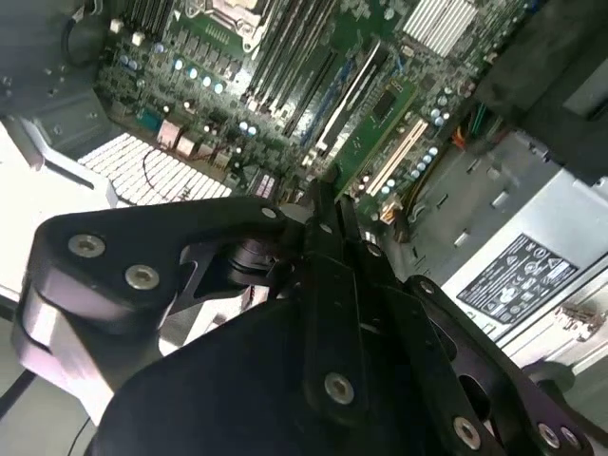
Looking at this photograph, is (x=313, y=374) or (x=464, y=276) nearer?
(x=313, y=374)

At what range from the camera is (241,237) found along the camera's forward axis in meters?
0.10

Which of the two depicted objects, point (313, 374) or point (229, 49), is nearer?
point (313, 374)

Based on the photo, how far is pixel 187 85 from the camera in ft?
1.17

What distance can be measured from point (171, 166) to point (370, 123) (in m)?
0.24

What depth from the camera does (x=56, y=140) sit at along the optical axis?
0.27m

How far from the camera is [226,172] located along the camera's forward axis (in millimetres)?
383

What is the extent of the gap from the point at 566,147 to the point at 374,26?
0.613ft

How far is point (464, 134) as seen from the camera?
32.3 cm

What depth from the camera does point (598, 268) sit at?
0.25m

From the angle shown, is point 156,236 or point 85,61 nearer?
point 156,236

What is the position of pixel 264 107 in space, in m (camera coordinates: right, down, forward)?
(-0.035, -0.110, 0.350)

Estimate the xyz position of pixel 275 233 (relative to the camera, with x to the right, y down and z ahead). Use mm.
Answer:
(-8, 2, 112)

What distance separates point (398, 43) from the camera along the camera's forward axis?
32.3 cm

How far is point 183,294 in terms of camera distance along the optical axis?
9.3 centimetres

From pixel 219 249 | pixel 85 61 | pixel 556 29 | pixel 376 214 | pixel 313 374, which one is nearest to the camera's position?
pixel 313 374

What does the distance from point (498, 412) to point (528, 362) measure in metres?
0.53

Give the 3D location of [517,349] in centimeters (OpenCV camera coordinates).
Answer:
(29.7, 17.0, 51.5)

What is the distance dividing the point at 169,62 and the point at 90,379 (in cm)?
34.8

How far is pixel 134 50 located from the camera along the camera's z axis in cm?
34.7

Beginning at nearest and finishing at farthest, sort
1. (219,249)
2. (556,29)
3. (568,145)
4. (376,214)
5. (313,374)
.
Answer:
(313,374)
(219,249)
(568,145)
(556,29)
(376,214)

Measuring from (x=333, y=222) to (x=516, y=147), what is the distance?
20.5cm

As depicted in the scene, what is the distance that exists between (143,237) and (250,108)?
0.29 m
